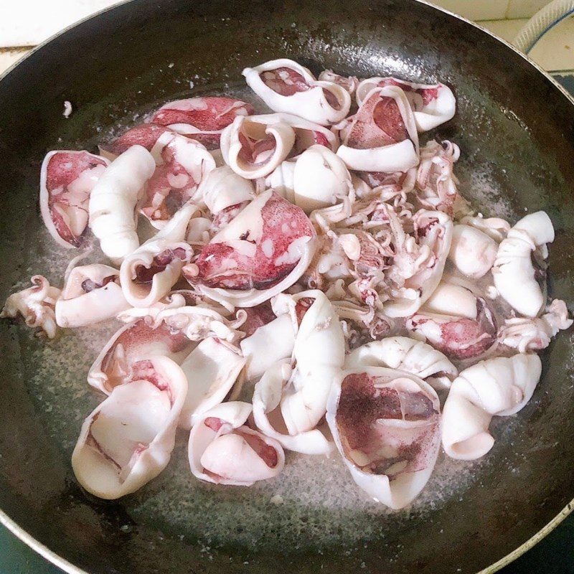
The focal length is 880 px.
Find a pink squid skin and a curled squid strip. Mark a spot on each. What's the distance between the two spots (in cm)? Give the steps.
Pink squid skin: pixel (260, 265), depth ≈ 39.8 cm
Curled squid strip: pixel (385, 431), depth ≈ 38.2 cm
Offset in the image plane ≈ 9.1 cm
Depth offset = 39.8 - 38.2 = 1.6 cm
Total distance = √(offset in the image plane² + depth offset²) = √(9.1² + 1.6²) = 9.2 cm
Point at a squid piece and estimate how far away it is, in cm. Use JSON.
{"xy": [305, 376], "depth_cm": 37.8}
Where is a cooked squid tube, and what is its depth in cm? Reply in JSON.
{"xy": [130, 431], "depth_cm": 37.9}
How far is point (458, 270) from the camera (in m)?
0.43
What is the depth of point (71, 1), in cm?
51.9
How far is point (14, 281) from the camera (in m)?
0.42
